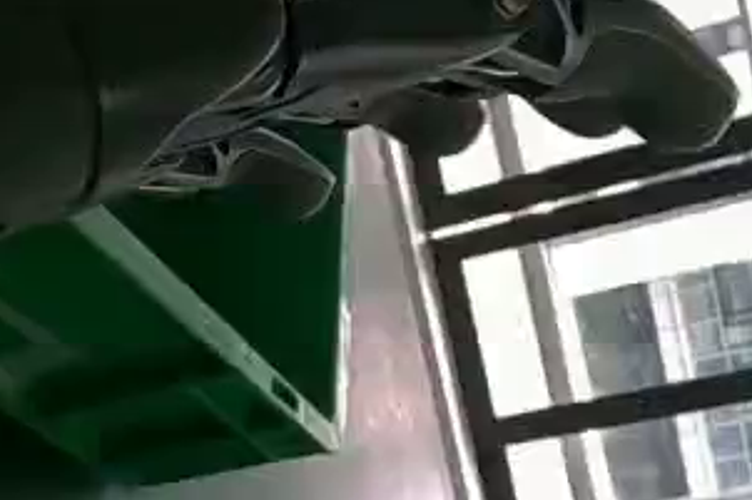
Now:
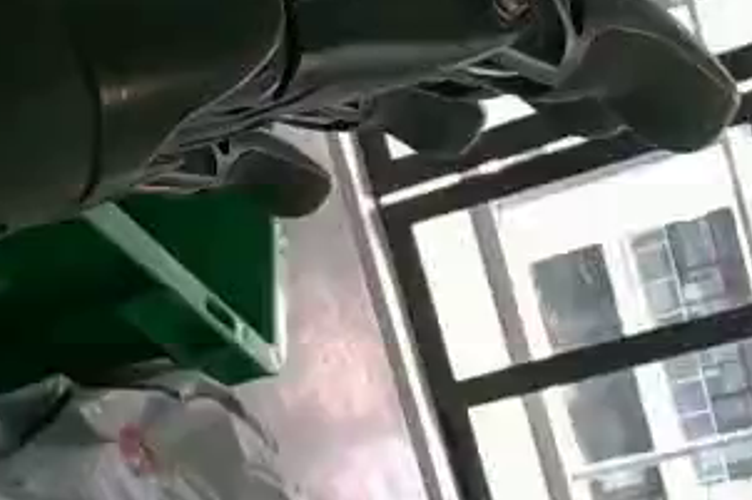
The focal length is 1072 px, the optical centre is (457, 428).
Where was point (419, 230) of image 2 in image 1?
[468, 266]
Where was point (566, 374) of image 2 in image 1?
[606, 418]
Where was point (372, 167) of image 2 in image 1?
[425, 203]
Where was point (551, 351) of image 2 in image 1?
[592, 393]
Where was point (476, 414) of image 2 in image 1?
[513, 452]
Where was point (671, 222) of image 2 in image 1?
[718, 265]
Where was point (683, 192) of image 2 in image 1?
[733, 241]
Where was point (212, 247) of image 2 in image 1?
[276, 316]
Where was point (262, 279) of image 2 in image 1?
[324, 352]
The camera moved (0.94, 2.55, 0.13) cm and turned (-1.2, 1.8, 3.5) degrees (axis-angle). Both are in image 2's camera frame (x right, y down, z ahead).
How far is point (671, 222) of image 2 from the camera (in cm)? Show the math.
Same point in image 1: (718, 265)
Lens distortion: small
Corrected for the turn = (718, 265) rotated by (1.2, -1.8, -3.5) degrees = (672, 229)
Shift in y = 229 - 222 = 7 px, too small to triangulate
Depth by eye ≈ 253.8 cm
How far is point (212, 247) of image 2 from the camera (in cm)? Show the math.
Same point in image 1: (276, 316)
Lens distortion: small
Corrected for the turn = (276, 316) rotated by (1.2, -1.8, -3.5) degrees = (233, 305)
Shift in y = 305 - 247 = 58 px
Pixels from centre = 305 - 428 = -123 px
Depth = (focal length × move down - pixels from centre × move ahead) / shift = (1072 × 2.55 - (-123) × 0.13) / 58 = (2733.6 - (-15.99)) / 58 = 2749.59 / 58 = 47.4 cm
